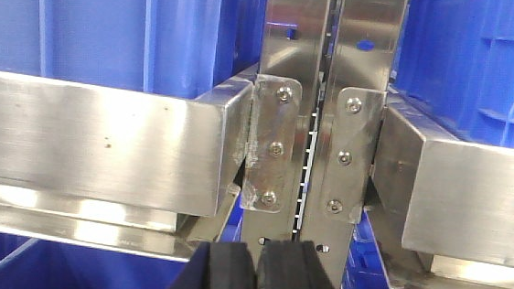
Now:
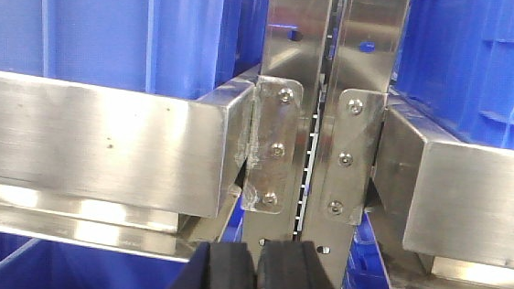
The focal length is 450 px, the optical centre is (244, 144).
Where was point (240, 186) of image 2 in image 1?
[240, 185]
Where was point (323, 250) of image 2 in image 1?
[322, 248]
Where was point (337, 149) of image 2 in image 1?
[336, 148]
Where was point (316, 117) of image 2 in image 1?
[315, 115]
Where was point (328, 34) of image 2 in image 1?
[327, 32]
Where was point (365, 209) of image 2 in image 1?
[364, 208]
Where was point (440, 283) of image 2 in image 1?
[439, 281]
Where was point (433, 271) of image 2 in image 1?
[432, 269]
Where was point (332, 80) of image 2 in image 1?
[331, 79]
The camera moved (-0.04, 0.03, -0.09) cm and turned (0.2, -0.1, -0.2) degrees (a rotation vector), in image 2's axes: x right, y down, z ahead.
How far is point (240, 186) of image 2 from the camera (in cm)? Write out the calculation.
Same point in image 1: (240, 185)
Lens distortion: small
Without the rotation = (240, 185) rotated by (-0.2, 0.1, 0.2) degrees = (241, 187)
Disparity in x = 241 − 240 = 1 px, too small to triangulate
Estimated depth ≈ 41.0 cm
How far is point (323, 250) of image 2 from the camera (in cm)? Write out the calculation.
Same point in image 1: (322, 248)
Lens distortion: small
Without the rotation = (322, 248) rotated by (-0.2, 0.1, 0.2) degrees = (323, 250)
Disparity in x = 323 − 323 = 0 px, too small to triangulate
Estimated depth ≈ 45.6 cm
